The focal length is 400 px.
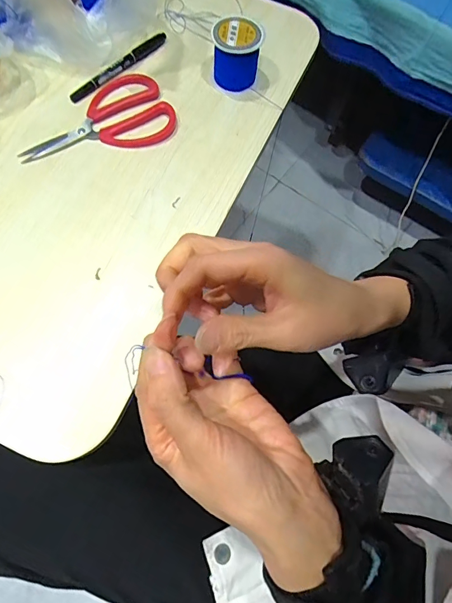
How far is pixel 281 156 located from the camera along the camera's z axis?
1.025m

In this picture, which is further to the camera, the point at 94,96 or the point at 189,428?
the point at 94,96

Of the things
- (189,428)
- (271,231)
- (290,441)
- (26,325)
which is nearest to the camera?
(189,428)

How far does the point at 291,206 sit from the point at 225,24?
59.7cm

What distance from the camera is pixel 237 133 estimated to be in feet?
1.460

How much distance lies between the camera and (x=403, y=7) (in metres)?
0.647

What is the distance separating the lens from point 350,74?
0.742 m

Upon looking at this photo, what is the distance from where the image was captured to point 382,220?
0.998 metres

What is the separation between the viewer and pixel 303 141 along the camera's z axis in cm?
102.1

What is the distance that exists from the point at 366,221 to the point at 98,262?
31.21 inches

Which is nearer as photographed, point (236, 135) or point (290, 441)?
point (290, 441)

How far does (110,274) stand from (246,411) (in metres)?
0.203

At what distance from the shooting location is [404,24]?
2.155 feet

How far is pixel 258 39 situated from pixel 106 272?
0.954 ft

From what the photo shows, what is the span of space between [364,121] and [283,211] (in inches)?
10.11

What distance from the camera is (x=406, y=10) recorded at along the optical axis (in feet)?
2.122

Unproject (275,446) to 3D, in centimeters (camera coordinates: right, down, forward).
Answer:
(2.7, 7.9, 22.2)

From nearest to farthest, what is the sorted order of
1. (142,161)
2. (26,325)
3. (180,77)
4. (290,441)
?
(290,441)
(26,325)
(142,161)
(180,77)

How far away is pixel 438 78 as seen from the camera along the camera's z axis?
654mm

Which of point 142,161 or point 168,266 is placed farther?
point 142,161

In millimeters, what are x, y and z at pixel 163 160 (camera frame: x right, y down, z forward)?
(-66, -148, 425)

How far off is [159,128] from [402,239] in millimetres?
736

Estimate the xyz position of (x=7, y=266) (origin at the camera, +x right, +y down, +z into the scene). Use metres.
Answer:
(-0.200, -0.032, 0.371)
